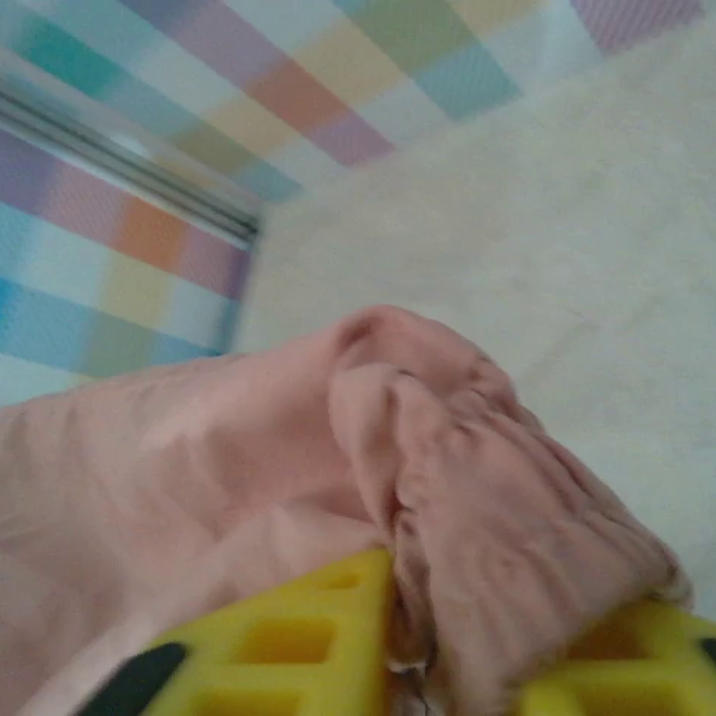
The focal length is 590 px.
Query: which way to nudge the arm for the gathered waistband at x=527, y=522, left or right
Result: right
